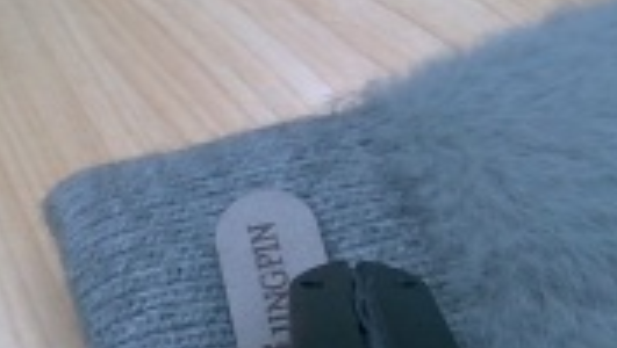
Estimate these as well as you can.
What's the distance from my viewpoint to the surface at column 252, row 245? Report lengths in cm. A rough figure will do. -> Looks like 13cm.
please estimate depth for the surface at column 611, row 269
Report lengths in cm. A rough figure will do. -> 12cm, roughly.
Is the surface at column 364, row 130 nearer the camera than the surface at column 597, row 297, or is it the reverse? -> That's the surface at column 597, row 297.
